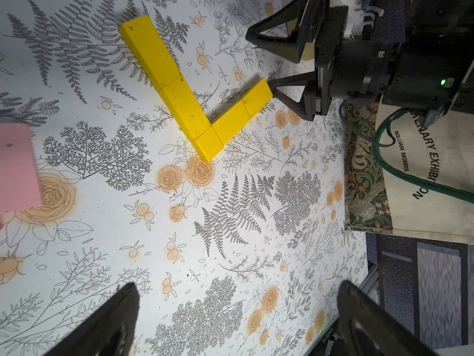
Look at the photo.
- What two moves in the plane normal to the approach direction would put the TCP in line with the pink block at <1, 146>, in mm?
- 165 millimetres left, then 40 millimetres up
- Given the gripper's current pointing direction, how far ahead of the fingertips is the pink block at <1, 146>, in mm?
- 74 millimetres
